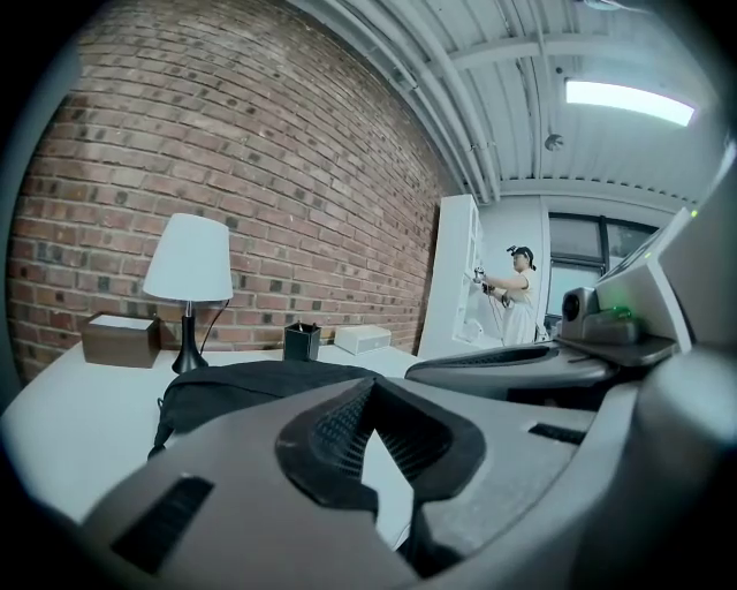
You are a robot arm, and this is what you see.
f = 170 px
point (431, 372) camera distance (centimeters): 9.4
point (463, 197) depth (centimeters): 119.7
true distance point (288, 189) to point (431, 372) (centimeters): 69.7
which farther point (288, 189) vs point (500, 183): point (500, 183)
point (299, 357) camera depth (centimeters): 48.5
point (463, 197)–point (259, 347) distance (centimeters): 163.6
